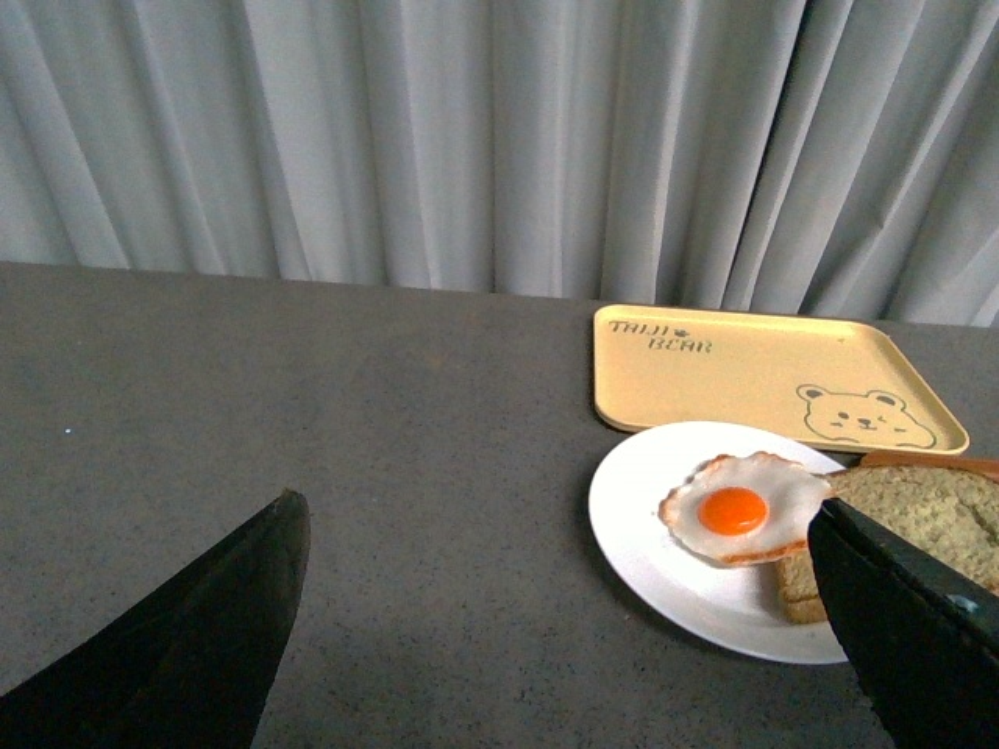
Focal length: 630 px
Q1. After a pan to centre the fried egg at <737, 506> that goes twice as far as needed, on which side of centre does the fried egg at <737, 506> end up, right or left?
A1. left

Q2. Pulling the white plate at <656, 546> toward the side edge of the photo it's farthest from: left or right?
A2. left

